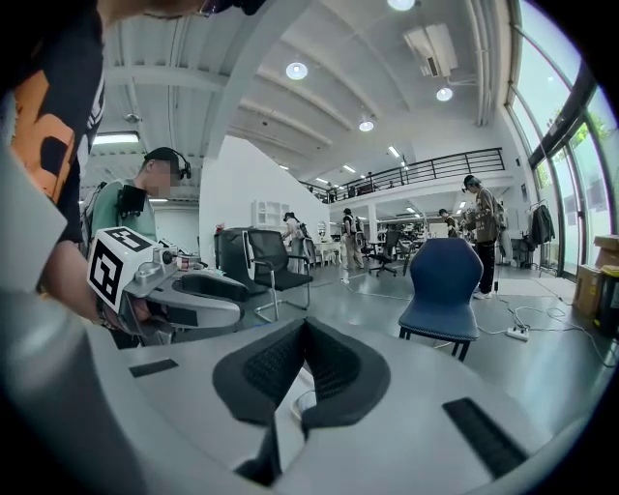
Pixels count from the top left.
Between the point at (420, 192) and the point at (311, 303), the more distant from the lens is the point at (420, 192).
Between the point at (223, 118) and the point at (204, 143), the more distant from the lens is the point at (204, 143).
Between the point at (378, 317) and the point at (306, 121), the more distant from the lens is the point at (306, 121).
